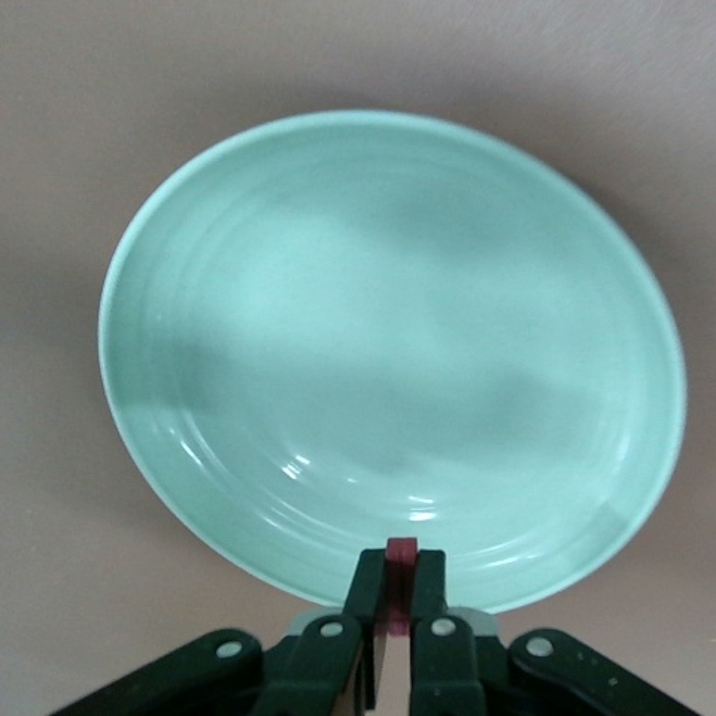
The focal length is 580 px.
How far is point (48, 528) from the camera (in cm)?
28.1
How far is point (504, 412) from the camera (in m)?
0.214
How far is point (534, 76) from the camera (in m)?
0.167
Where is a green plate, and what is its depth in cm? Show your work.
Pixel: (390, 342)
Endpoints: (99, 347), (684, 372)
Span in pixels = √((684 − 99)² + (372 − 347)²) = 586 px
True span ≈ 19.0 cm
Depth = focal length × true span / span in pixels = 580 × 19.0 / 586 = 18.8 cm
